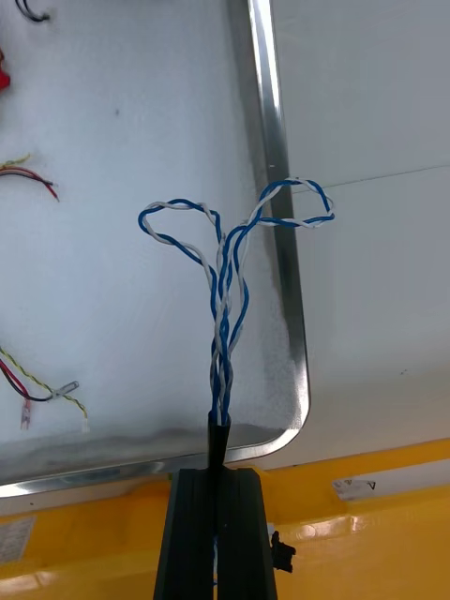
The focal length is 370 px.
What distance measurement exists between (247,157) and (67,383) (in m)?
0.190

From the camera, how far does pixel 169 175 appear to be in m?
0.223

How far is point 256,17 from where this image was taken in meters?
0.187

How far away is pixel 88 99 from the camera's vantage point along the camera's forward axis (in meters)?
0.209

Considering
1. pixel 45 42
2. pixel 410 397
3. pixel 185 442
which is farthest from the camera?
pixel 410 397

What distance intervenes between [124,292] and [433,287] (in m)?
0.211

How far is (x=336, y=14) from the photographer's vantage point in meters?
0.207

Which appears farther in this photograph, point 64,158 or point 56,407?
point 56,407

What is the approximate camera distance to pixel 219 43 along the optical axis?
206 millimetres

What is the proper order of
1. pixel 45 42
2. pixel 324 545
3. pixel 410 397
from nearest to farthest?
pixel 45 42, pixel 410 397, pixel 324 545

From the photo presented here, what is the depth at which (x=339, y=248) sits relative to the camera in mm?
246

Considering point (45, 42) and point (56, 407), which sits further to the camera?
point (56, 407)

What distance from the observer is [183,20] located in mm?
202

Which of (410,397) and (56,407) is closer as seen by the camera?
(56,407)

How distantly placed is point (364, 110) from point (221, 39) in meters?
0.093

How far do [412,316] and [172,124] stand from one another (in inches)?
8.09

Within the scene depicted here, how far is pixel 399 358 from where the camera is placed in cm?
26.7

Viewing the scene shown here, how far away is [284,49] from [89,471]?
287mm

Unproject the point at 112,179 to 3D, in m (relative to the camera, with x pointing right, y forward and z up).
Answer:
(-0.062, 0.221, 0.072)

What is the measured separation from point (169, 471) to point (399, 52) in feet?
0.963

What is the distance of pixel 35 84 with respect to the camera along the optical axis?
206 millimetres

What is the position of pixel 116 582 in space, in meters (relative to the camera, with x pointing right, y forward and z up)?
(-0.062, 0.225, -0.174)

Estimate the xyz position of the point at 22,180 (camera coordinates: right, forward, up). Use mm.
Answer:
(-116, 219, 71)
